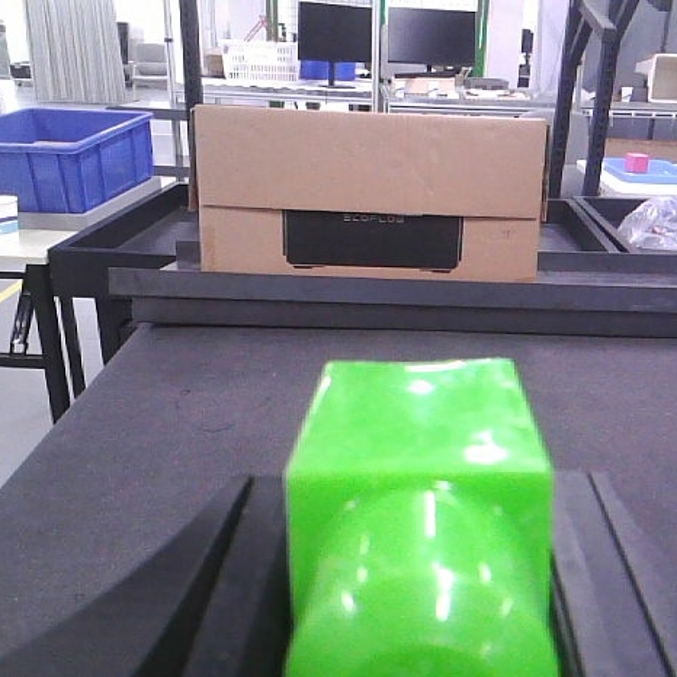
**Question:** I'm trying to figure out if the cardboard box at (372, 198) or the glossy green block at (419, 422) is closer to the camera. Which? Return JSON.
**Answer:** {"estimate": "glossy green block"}

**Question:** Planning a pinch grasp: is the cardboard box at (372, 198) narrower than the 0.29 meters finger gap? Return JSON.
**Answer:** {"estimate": true}

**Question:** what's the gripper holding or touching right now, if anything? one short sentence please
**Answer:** it looks like the gripper has a shiny bright green block between its jaws.

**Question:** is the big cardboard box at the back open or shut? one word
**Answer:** shut

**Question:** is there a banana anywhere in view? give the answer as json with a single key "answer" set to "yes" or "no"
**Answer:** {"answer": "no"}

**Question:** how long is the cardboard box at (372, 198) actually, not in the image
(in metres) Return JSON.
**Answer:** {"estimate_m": 0.447}

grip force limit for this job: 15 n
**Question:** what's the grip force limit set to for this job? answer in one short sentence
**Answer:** the grip force limit is 15 n.

